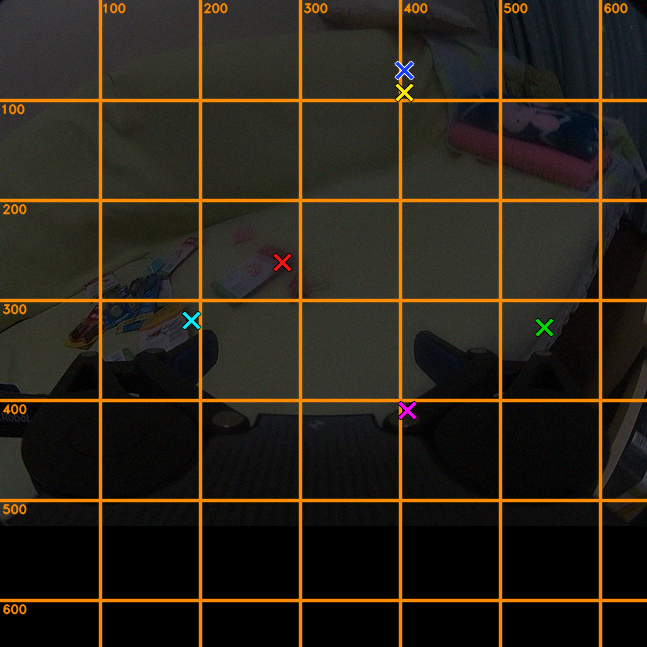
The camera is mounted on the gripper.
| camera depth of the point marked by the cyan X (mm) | 412 |
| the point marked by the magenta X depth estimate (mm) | 61 |
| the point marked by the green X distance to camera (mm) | 325 |
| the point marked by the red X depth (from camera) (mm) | 451 |
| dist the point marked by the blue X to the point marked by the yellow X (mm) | 77 |
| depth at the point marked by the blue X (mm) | 785 |
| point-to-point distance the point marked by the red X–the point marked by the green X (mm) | 395 |
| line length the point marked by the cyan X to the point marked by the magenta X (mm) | 408 |
